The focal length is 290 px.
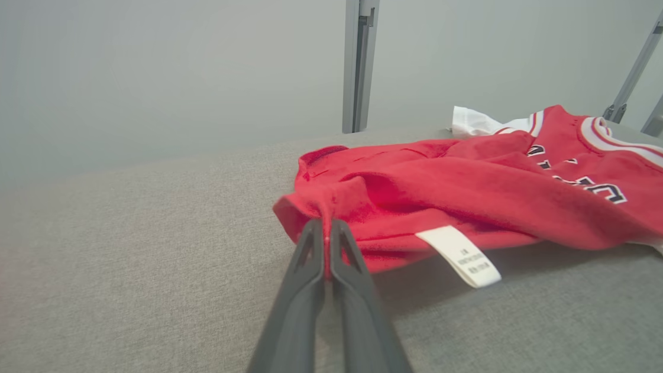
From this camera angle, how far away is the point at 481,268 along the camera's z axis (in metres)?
0.110

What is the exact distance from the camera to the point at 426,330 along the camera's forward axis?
6.25 inches

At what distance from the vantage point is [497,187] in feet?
0.499

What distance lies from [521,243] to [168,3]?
0.581 metres

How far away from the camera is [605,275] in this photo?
0.192 metres

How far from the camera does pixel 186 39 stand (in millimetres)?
505

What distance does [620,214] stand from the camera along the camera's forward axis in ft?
0.549

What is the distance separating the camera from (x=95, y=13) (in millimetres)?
442

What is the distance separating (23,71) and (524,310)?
27.73 inches

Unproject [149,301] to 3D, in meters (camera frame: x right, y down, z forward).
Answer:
(-0.111, 0.070, 0.170)

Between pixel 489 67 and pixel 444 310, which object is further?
pixel 489 67

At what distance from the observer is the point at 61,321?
15.7 cm

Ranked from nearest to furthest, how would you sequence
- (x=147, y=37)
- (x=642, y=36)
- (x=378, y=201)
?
(x=378, y=201) < (x=147, y=37) < (x=642, y=36)

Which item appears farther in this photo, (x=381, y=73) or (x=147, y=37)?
(x=381, y=73)

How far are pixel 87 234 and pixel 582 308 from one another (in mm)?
356

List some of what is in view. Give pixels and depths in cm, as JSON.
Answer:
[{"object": "white care label", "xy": [459, 255], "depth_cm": 11.3}]

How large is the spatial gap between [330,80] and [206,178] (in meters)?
0.421

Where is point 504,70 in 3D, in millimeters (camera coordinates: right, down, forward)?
(450, -304, 766)
